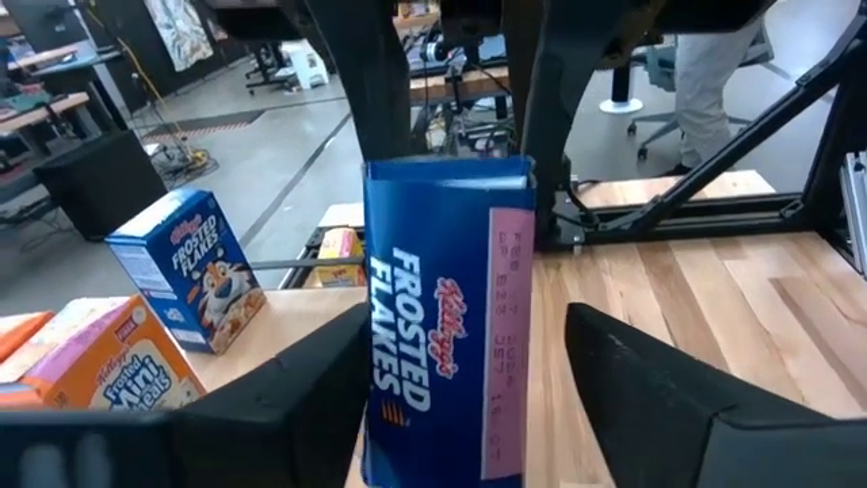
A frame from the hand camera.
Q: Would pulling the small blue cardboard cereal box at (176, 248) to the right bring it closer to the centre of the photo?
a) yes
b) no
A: a
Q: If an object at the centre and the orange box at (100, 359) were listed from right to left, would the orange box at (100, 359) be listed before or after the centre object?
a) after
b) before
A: a
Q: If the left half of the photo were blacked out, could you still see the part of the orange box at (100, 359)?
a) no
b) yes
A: a
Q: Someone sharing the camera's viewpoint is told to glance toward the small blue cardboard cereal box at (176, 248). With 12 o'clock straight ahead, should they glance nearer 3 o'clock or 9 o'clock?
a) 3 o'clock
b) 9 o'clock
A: b
